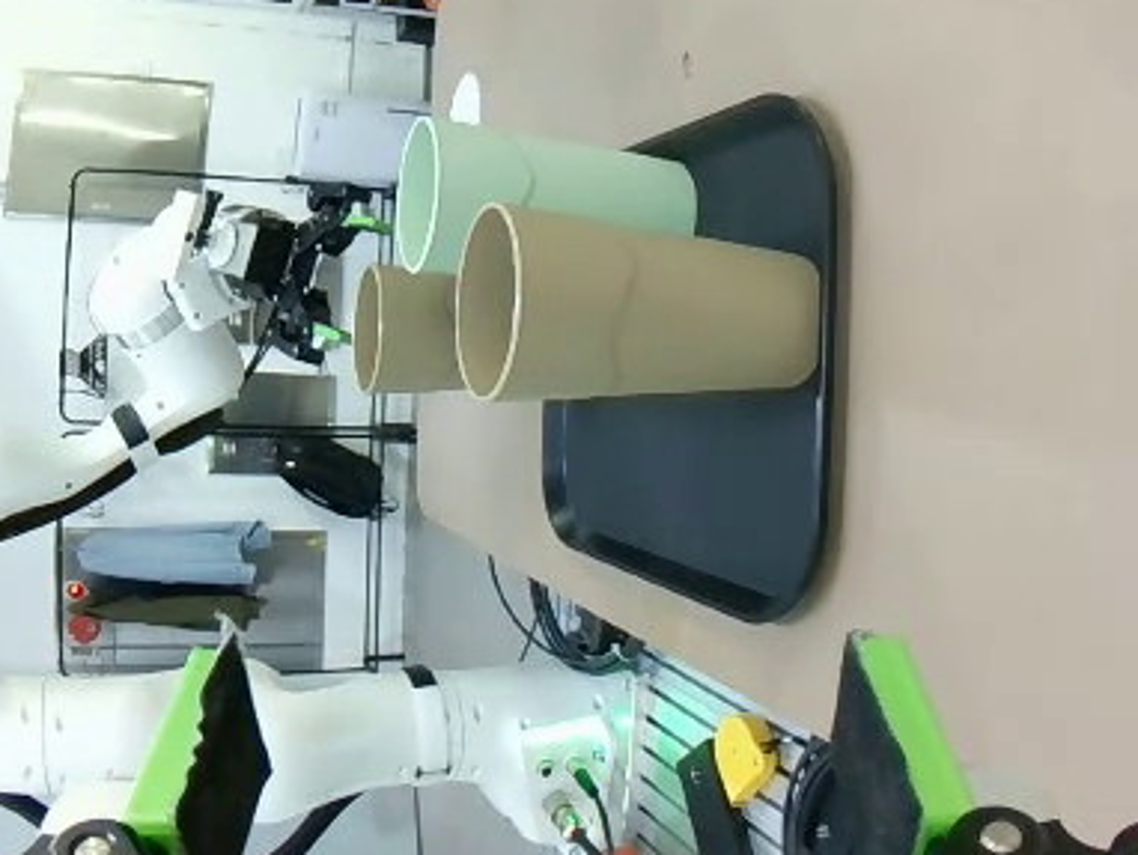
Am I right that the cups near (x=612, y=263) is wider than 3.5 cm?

Yes.

